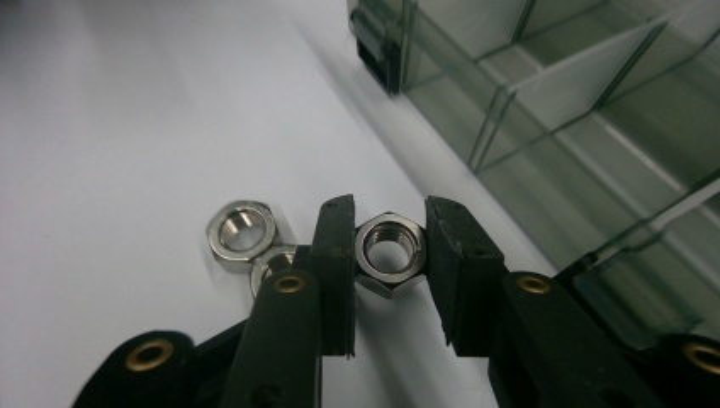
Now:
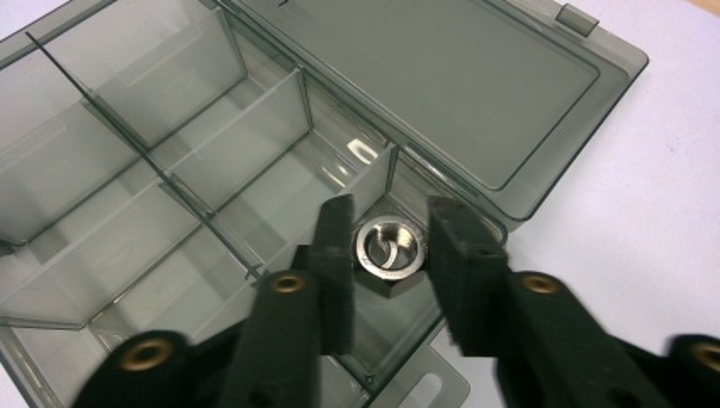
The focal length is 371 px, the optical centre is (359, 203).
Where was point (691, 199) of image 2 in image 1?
out of view
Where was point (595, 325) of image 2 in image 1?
on the gripper
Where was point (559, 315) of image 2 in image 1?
on the gripper
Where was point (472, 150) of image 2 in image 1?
out of view
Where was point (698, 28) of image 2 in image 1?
out of view
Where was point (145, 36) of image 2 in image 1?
out of view
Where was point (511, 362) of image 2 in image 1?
on the gripper
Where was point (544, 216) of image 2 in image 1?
out of view
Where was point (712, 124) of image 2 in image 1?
out of view
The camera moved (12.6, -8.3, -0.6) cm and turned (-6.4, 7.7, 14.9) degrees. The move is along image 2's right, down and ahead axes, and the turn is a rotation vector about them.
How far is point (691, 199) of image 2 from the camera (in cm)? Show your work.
In image 1: out of view, so can't triangulate
Estimated depth: about 16.5 cm
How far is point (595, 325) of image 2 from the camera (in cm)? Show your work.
In image 1: it moves with the camera, so can't triangulate
Estimated depth: about 5.9 cm
